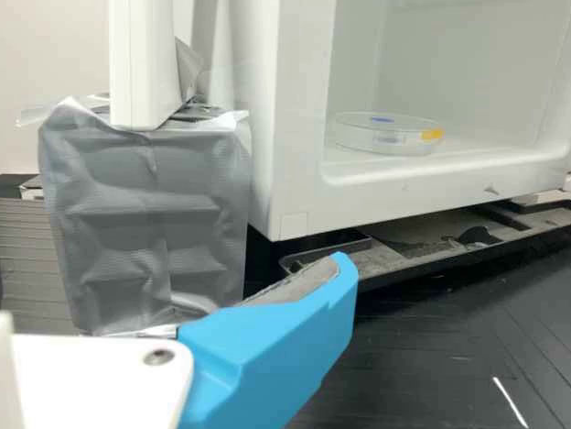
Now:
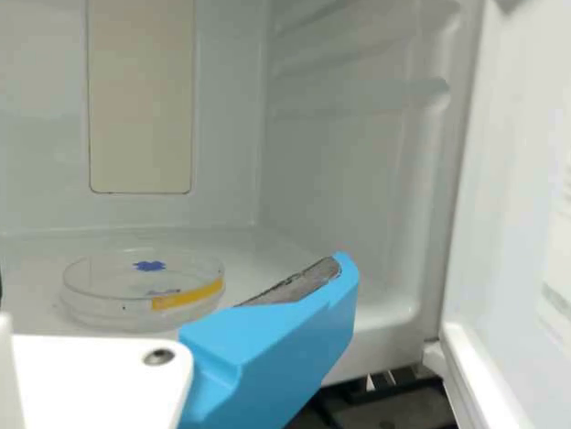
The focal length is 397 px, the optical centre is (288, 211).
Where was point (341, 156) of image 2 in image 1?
[494, 38]
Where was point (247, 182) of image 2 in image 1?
[370, 70]
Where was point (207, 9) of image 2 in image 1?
out of view
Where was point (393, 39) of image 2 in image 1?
out of view
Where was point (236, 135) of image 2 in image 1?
[366, 25]
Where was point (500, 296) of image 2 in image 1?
out of view
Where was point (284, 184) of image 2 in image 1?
[414, 69]
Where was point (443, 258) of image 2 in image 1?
out of view
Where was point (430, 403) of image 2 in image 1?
out of view
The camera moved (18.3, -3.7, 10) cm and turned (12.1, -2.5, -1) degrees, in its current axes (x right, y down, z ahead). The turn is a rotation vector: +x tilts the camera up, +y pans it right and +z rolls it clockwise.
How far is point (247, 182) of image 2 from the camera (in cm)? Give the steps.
Match in image 1: (370, 70)
Lens distortion: small
Corrected for the turn = (370, 70) rotated by (-12.1, 2.5, 1) degrees = (385, 160)
Shift in x = 385 - 247 = 138 px
Pixels from centre = 385 - 288 = 97 px
Depth = (focal length * move right - pixels from centre * move ahead) / shift = (397 * 18.3 - 97 * 10) / 138 = (7265.1 - 970) / 138 = 6295.1 / 138 = 45.6 cm
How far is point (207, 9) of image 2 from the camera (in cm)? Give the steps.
Match in image 1: out of view, so can't triangulate
Depth by eye: about 41.4 cm
